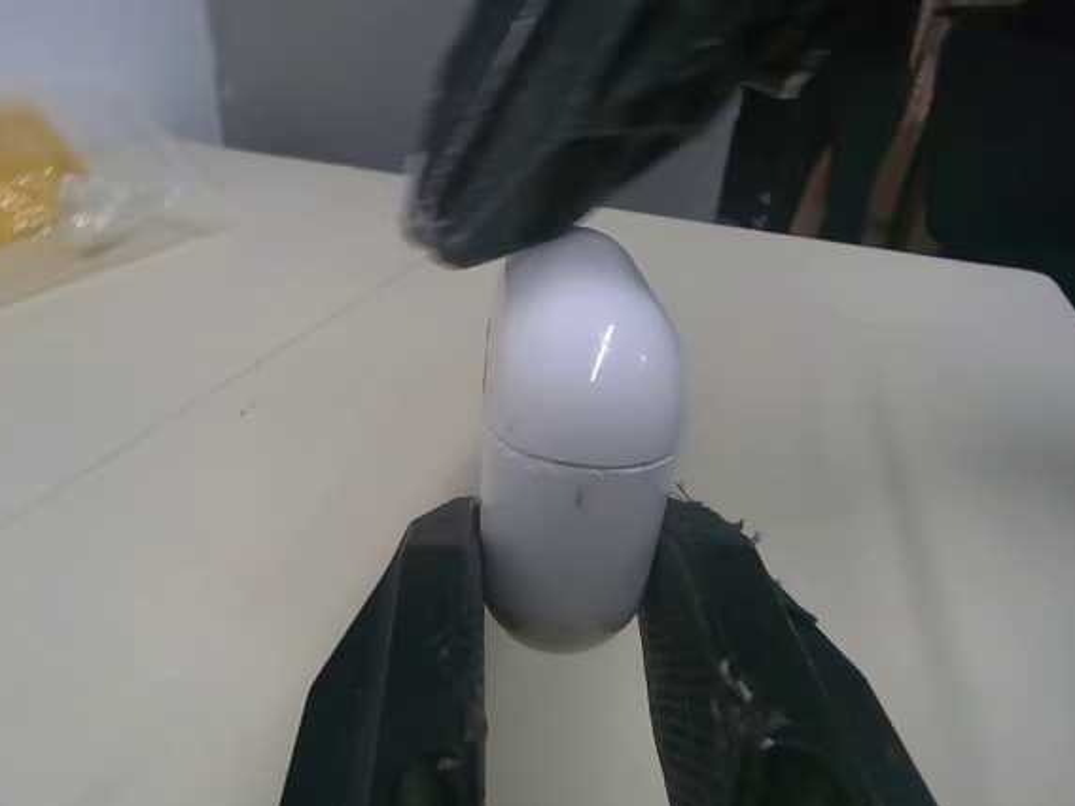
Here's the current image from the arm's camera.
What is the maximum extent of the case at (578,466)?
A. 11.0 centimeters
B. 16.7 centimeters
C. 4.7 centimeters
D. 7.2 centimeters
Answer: C. 4.7 centimeters
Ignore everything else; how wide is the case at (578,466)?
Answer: 2.0 centimeters
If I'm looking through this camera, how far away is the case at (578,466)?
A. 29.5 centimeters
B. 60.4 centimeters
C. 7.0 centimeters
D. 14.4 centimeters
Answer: C. 7.0 centimeters
